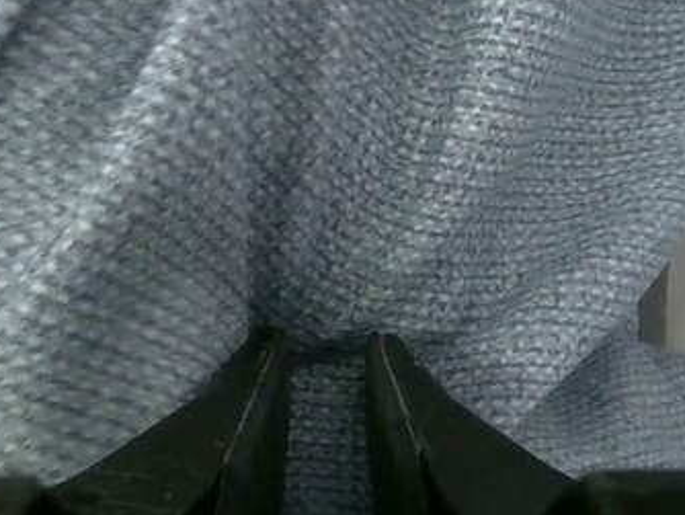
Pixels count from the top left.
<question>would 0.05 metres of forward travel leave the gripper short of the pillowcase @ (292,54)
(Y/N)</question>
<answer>N</answer>
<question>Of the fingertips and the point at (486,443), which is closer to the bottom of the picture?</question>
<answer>the point at (486,443)</answer>
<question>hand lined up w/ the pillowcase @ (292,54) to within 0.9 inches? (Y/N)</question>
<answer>N</answer>
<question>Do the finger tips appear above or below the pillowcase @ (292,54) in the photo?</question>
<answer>below</answer>
